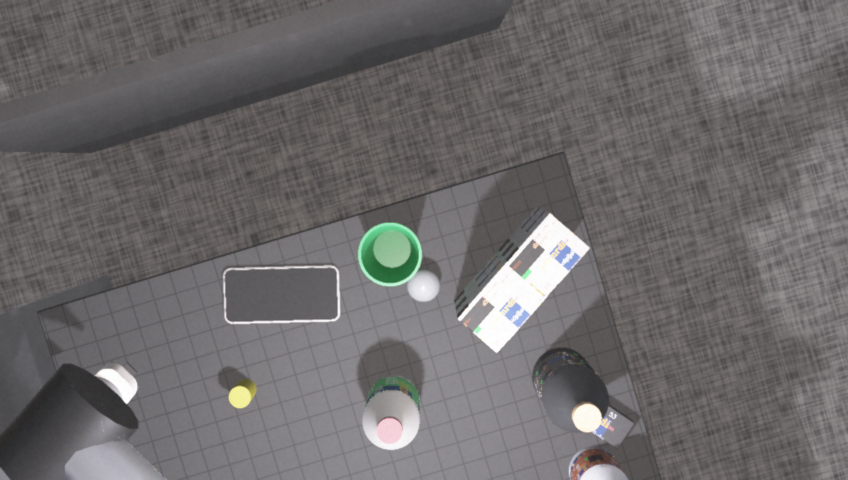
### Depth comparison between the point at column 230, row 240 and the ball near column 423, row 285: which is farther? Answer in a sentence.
Depth comparison of the point at column 230, row 240 and the ball near column 423, row 285: the farther is the point at column 230, row 240.

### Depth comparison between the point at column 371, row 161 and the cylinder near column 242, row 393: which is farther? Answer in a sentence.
Depth comparison of the point at column 371, row 161 and the cylinder near column 242, row 393: the farther is the point at column 371, row 161.

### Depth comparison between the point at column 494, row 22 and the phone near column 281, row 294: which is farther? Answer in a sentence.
Depth comparison of the point at column 494, row 22 and the phone near column 281, row 294: the farther is the point at column 494, row 22.

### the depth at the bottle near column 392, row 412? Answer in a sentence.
The distance between the camera and the bottle near column 392, row 412 comes out to 6 feet.

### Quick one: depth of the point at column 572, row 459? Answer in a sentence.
Seen from the camera, the point at column 572, row 459 lies at a depth of 6 feet.

